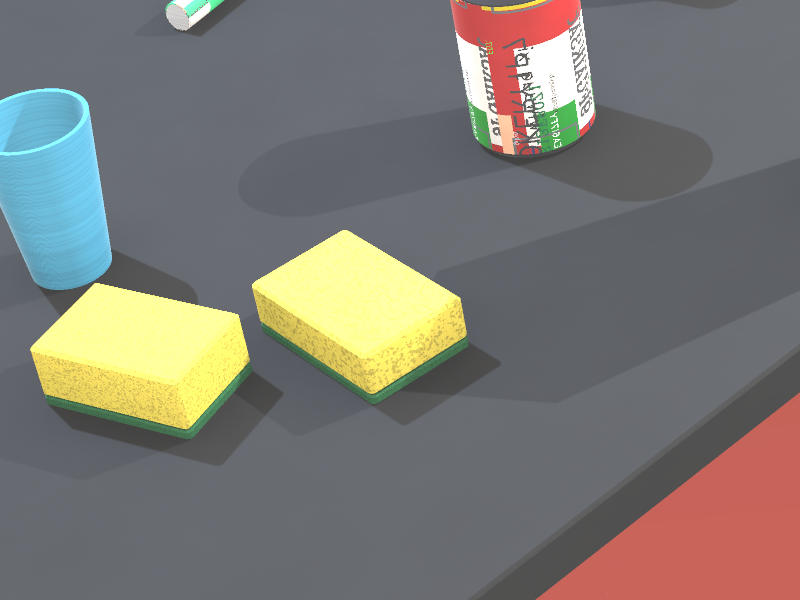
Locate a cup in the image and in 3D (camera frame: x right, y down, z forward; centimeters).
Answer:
(53, 187), at (-19.3, -6.3, 139.2)

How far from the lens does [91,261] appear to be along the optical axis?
1.435 meters

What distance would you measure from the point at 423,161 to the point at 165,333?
23.8cm

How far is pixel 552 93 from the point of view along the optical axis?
1445 mm

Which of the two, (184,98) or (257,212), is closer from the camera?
(257,212)

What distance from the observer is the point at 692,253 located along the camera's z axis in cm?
136.9

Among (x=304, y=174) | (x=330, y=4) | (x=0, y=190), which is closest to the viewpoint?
(x=0, y=190)

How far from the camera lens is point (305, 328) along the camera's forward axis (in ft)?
4.353

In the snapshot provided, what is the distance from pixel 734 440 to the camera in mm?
1277

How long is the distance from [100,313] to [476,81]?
0.877 ft

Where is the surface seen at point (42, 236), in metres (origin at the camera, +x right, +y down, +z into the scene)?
(-0.202, -0.036, 1.414)

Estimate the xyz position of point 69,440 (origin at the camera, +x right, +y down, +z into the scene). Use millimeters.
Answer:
(-175, 74, 1325)

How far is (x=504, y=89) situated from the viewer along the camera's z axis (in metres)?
1.442

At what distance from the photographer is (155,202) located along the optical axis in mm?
1500

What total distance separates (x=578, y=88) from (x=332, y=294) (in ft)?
0.723

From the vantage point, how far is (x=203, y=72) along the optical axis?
63.62 inches

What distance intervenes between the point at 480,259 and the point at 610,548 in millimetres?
922

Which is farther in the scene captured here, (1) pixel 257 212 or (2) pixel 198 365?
(1) pixel 257 212
